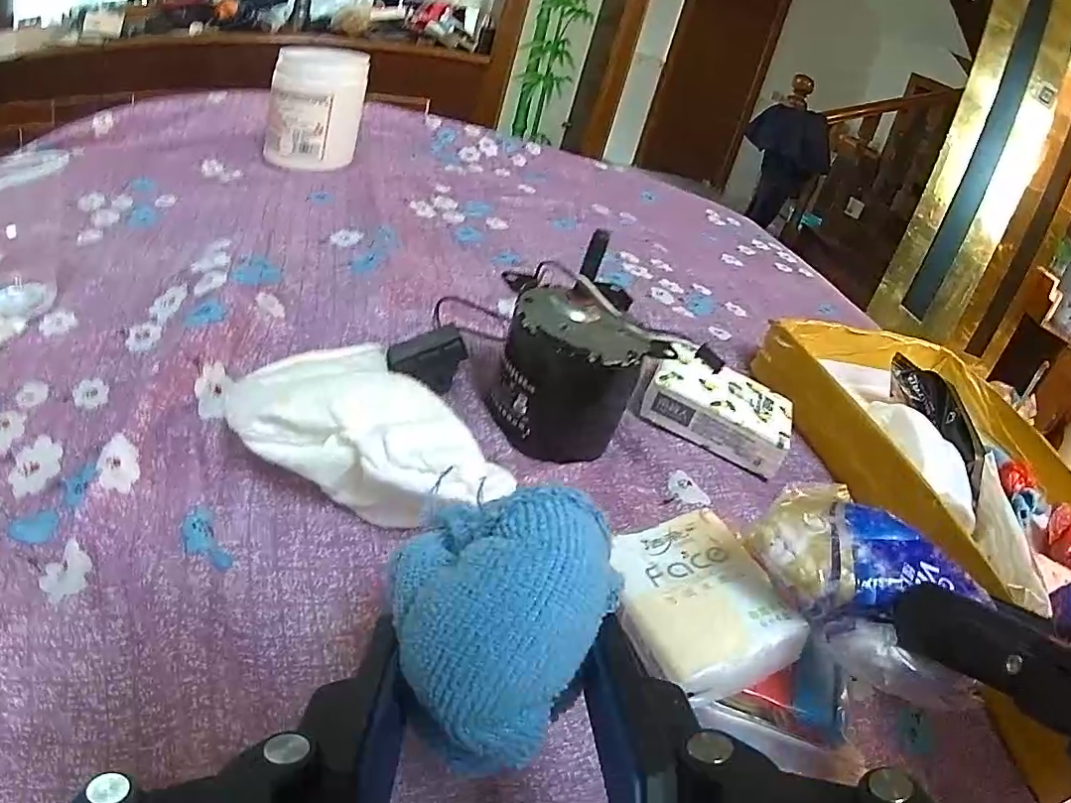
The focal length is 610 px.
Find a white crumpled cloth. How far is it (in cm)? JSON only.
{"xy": [361, 440], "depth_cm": 18.3}
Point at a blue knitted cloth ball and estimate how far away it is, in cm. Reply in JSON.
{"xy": [500, 599], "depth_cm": 9.3}
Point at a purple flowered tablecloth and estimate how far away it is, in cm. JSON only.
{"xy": [54, 599], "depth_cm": 14.4}
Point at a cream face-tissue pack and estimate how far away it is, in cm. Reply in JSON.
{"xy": [708, 599], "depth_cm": 16.8}
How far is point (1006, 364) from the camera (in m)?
1.826
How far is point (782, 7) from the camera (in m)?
3.543
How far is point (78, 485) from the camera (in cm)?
17.8
